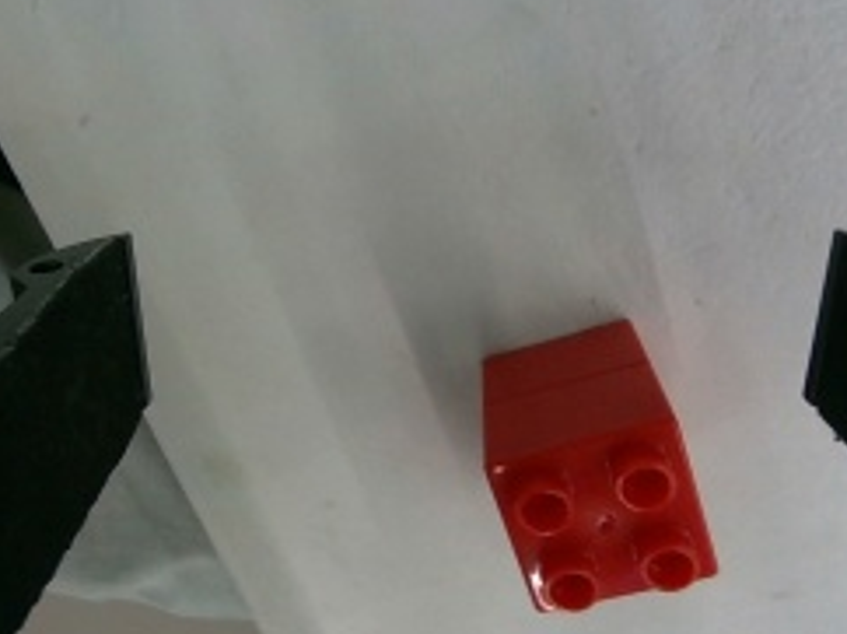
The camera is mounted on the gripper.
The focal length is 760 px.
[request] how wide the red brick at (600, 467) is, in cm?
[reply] 3.1cm
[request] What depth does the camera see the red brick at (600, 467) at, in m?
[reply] 0.121m
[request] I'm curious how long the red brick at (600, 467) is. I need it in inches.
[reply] 1.8in
